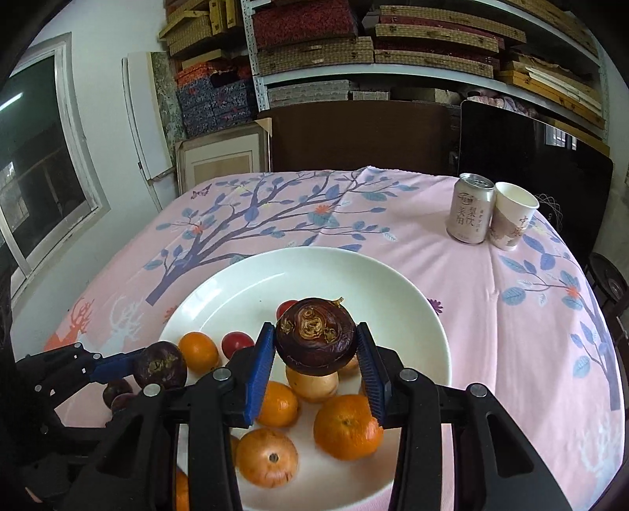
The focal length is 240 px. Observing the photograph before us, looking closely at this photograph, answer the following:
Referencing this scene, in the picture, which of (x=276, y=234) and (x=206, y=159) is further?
(x=206, y=159)

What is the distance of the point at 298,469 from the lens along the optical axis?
130 millimetres

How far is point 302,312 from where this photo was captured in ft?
0.38

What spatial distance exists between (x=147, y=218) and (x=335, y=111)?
117.7 centimetres

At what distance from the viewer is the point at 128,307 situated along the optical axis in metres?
0.28

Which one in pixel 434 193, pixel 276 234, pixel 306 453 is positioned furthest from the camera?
pixel 434 193

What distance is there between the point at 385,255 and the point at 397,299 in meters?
0.10

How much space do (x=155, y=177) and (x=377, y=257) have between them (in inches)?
56.42

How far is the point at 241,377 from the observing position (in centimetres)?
7.8

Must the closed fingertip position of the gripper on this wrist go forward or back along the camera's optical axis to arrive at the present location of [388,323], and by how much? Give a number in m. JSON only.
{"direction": "forward", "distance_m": 0.084}

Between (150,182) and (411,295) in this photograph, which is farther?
(150,182)

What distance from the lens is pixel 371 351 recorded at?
0.309ft

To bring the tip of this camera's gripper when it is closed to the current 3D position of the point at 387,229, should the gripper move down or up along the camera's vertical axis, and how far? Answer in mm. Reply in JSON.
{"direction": "up", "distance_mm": 94}

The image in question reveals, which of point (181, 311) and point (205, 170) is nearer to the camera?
point (181, 311)

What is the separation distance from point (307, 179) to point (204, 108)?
1.17 metres

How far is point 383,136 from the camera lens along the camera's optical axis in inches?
35.94

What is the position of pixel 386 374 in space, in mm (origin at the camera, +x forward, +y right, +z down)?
(79, 25, 38)

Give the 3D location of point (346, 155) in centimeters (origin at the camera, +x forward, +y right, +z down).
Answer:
(101.3, 13.8, -51.4)

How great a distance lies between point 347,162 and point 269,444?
3.616ft

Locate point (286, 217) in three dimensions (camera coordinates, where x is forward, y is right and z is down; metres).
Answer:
(0.404, -0.050, -0.087)

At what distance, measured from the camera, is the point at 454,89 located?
0.76 meters

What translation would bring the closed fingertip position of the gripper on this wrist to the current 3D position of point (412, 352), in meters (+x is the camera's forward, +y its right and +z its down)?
(0.053, 0.079, 0.034)

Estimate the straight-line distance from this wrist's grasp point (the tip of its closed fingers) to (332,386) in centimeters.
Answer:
5.2

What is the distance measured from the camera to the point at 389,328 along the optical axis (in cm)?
21.0

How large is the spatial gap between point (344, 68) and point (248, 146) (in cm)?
59.2

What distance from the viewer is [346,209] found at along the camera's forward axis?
396 mm

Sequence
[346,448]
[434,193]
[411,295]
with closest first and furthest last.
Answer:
[346,448] < [411,295] < [434,193]
